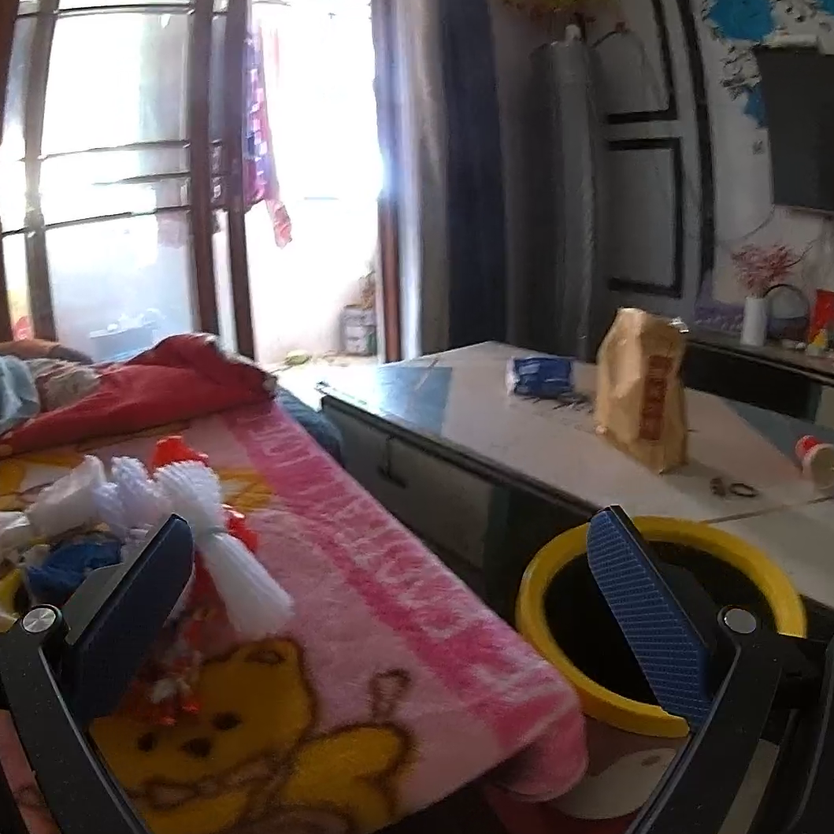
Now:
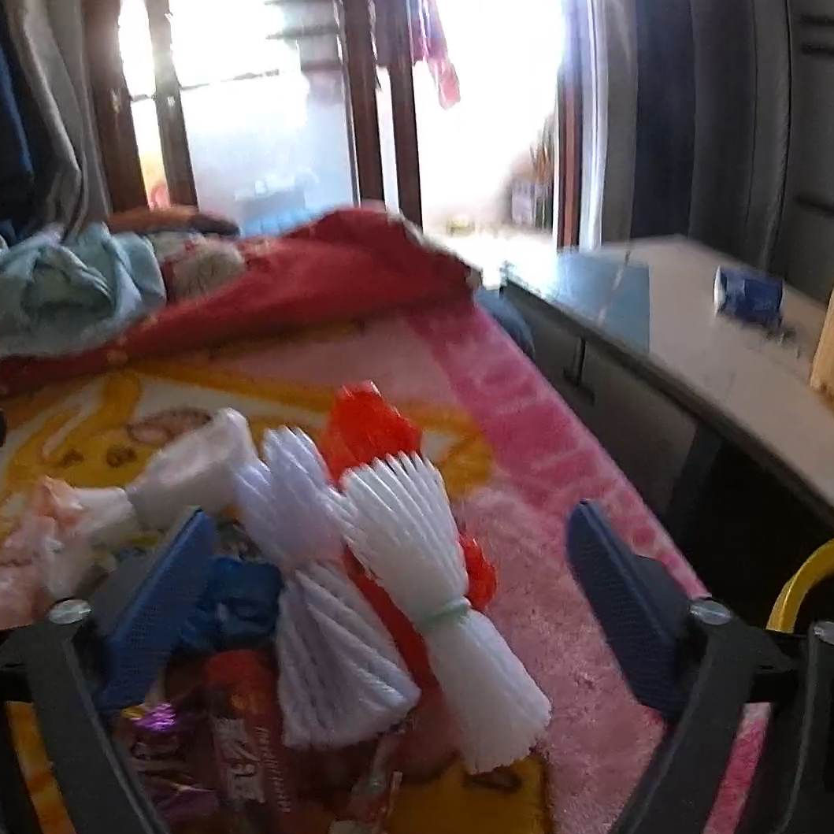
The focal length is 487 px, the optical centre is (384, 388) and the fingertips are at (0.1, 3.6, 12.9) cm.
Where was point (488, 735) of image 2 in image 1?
[245, 608]
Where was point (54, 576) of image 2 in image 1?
out of view
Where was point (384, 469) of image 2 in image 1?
[178, 467]
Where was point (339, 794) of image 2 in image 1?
[158, 662]
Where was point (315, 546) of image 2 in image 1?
[141, 513]
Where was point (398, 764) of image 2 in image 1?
[198, 644]
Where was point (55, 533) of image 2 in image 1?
out of view
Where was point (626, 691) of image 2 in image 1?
[359, 605]
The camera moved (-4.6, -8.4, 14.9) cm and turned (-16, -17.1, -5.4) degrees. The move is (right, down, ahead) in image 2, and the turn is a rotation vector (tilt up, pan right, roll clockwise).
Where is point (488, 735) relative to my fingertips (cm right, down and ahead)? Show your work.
Same point in image 1: (245, 608)
Lens distortion: too large to triangulate
Estimated depth ≈ 14.7 cm
Right of the camera ≈ 3.9 cm
Down from the camera ≈ 13.2 cm
From the fingertips = (right, down, depth) − fingertips = (3.9, 13.2, 14.7) − (0.1, 3.6, 12.9) = (3.8, 9.6, 1.8) cm
Between the fingers? no
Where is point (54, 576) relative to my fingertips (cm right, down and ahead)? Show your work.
Same point in image 1: out of view, so can't triangulate
Estimated depth ≈ 20.5 cm
Right of the camera ≈ -18.0 cm
Down from the camera ≈ 10.2 cm
From the fingertips = (right, down, depth) − fingertips = (-18.0, 10.2, 20.5) − (0.1, 3.6, 12.9) = (-18.1, 6.6, 7.6) cm
Between the fingers? no
